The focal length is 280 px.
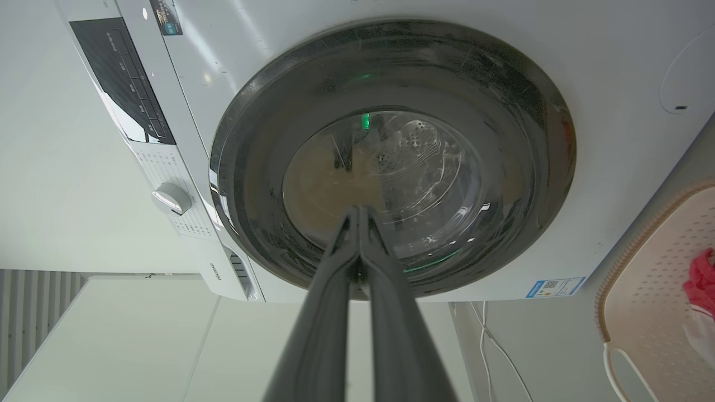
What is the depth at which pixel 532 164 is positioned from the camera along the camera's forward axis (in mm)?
354

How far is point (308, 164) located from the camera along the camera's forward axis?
419mm

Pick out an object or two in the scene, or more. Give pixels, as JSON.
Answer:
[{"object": "laundry basket", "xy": [653, 290]}]

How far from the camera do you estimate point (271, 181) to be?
0.380 meters

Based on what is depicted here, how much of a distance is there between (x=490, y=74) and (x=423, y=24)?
89 mm

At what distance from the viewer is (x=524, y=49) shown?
11.64 inches

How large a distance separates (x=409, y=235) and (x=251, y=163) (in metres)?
0.304

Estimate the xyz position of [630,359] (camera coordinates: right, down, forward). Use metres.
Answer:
(0.424, 0.245, 0.402)

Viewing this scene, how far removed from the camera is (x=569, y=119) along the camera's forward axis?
338 mm

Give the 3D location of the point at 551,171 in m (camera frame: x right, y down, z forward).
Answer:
(0.262, -0.039, 0.365)

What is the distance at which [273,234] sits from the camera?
0.444 m

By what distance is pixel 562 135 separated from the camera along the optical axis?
0.343 meters

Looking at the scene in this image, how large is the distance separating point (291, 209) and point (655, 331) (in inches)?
23.64

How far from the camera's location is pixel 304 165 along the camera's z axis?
0.417 metres

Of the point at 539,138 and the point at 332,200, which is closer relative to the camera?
the point at 539,138

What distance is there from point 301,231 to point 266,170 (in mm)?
149
